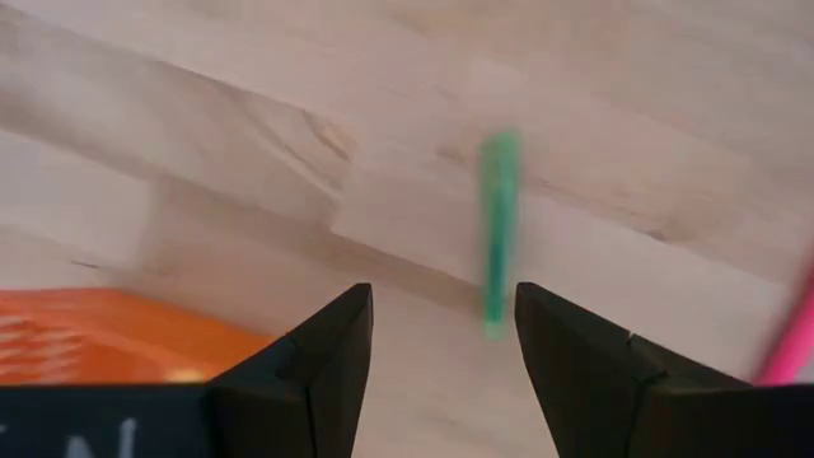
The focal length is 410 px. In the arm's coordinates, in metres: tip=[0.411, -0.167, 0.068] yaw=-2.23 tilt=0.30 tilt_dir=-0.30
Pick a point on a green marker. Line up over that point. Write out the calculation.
Green marker: at (499, 229)
Going straight down, the gripper lands at: (452, 265)
Error right in the picture: about 0.021 m
Error up in the picture: about 0.016 m
Picture right, in the arm's axes = (cos(yaw), sin(yaw)) = (cos(-2.23), sin(-2.23)) = (-0.612, -0.790)
Picture up, in the arm's axes = (-sin(yaw), cos(yaw)) = (0.790, -0.612)
Move = error right * picture right + error up * picture up = 0.021 * (-0.612, -0.790) + 0.016 * (0.790, -0.612) = (0.000, -0.026) m
Target = tip + move = (0.411, -0.167) + (0.000, -0.026) = (0.411, -0.193) m
Distance to move = sqrt(0.000^2 + (-0.026)^2) = 0.026 m
Lined up to begin with (within 0.02 m)? 0.026 >= 0.02, so no
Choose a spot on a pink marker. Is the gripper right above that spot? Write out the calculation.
Pink marker: at (791, 350)
Going straight down, the gripper lands at: (452, 265)
Error right in the picture: about 0.146 m
Error up in the picture: about -0.036 m
Picture right, in the arm's axes = (cos(yaw), sin(yaw)) = (cos(-2.23), sin(-2.23)) = (-0.612, -0.790)
Picture up, in the arm's axes = (-sin(yaw), cos(yaw)) = (0.790, -0.612)
Move = error right * picture right + error up * picture up = 0.146 * (-0.612, -0.790) + (-0.036) * (0.790, -0.612) = (-0.118, -0.093) m
Target = tip + move = (0.411, -0.167) + (-0.118, -0.093) = (0.293, -0.260) m
Distance to move = sqrt((-0.118)^2 + (-0.093)^2) = 0.150 m
Lined up (within 0.02 m)? 0.150 >= 0.02, so no
